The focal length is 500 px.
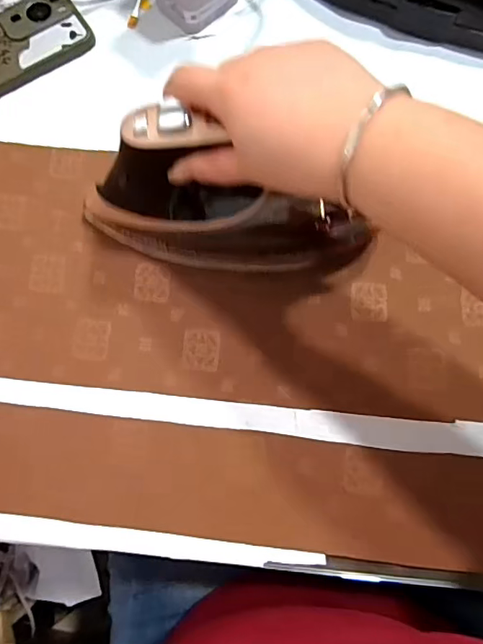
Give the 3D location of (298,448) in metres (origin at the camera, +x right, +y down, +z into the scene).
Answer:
(0.043, 0.098, 0.385)

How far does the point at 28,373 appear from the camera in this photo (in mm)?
404

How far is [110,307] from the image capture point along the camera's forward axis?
41.5 cm

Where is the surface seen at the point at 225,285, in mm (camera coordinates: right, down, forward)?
(-14, -31, 417)

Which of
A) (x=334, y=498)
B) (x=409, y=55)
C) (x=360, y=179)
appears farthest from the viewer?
(x=409, y=55)

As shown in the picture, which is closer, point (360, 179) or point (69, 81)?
point (360, 179)

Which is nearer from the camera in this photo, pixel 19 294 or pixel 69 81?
pixel 19 294

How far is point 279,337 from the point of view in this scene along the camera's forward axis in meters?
0.41

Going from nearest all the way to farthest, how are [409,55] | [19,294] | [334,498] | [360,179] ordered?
[360,179]
[334,498]
[19,294]
[409,55]

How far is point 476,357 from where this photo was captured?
0.40 meters

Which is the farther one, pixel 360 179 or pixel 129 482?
pixel 129 482

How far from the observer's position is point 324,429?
1.279 feet

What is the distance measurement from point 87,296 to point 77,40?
258 mm

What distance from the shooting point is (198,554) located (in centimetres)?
36.8

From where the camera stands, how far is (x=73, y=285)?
1.372ft

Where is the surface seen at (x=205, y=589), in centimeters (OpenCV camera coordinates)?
(-3.6, 26.2, 48.9)

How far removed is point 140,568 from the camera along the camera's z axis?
1.668 feet

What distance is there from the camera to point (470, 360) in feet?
1.32

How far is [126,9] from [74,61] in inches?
3.02

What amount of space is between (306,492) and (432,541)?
10.0 cm

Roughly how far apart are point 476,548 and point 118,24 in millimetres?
559

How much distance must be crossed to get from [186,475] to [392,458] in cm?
16.1

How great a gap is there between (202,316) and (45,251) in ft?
0.49
